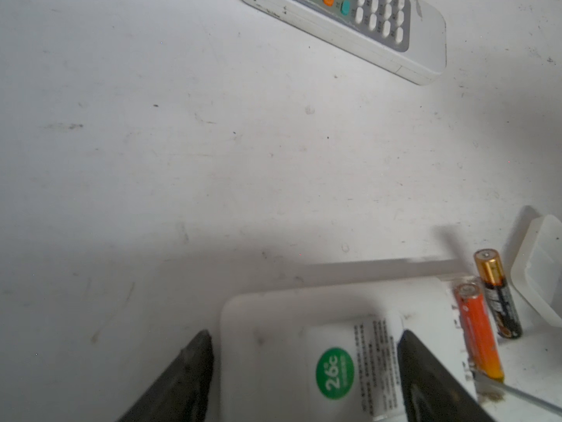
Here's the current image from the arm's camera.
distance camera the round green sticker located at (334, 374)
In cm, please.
approximately 9.3 centimetres
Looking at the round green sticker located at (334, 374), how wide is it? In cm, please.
approximately 1.4 centimetres
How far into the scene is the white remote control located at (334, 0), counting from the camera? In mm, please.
approximately 148 millimetres
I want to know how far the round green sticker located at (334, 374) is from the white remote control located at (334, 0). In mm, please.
approximately 171 millimetres
